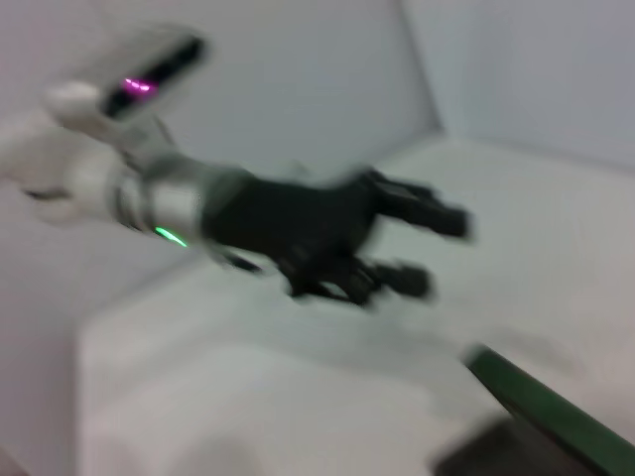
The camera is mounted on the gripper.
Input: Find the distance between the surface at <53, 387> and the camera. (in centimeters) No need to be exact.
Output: It's roughly 84 centimeters from the lens.
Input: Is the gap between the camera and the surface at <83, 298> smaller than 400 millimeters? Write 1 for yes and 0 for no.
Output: 0
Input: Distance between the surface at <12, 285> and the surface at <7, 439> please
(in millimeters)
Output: The distance is about 223 millimeters.
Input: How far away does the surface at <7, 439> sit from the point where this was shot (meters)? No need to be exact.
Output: 0.82 meters from the camera.
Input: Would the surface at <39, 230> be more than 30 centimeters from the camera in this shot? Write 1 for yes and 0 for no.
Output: 1
